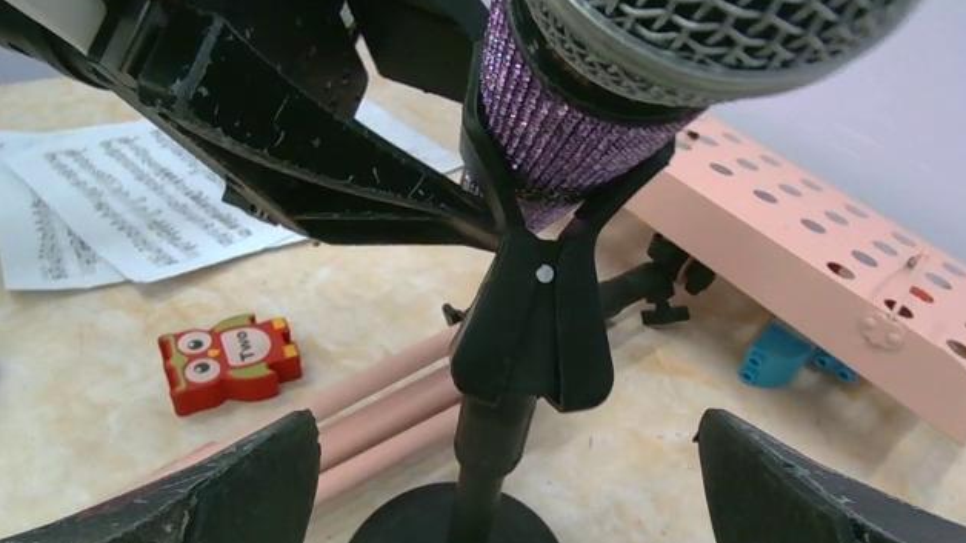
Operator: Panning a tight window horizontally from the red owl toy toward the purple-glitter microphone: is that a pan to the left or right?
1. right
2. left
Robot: 1.
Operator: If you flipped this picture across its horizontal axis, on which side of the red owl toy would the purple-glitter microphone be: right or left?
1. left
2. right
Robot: 2.
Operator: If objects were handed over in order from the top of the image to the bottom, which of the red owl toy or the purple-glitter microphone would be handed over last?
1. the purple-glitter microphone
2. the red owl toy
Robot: 2.
